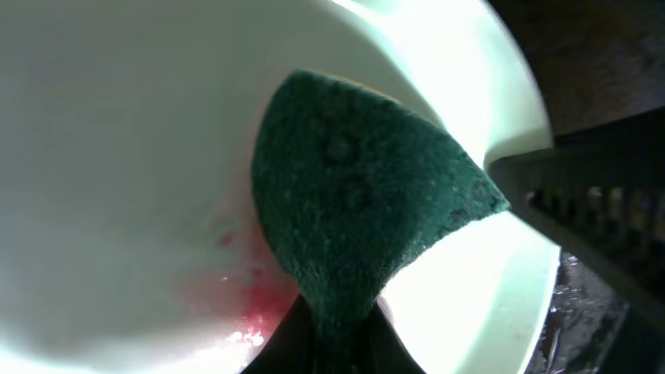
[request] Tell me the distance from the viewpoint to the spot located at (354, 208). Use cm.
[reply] About 7.7 cm from the camera.
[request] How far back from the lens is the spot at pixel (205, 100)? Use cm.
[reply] Looks like 8.7 cm.
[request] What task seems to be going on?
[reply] Wiping a stained white dish.
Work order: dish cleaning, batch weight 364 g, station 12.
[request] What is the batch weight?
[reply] The batch weight is 364 g.
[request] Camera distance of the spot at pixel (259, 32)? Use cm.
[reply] That's 8.9 cm.
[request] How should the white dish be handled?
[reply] Keep it steady by the rim and wipe the red stain gently.
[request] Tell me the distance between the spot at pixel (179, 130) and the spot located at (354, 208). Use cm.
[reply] Around 4.9 cm, point to point.
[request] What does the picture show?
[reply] A dark green, soft-looking piece of material is held over a white dish with a red stain, with black ridged gripper parts at the edge and a dark speckled surface beneath.
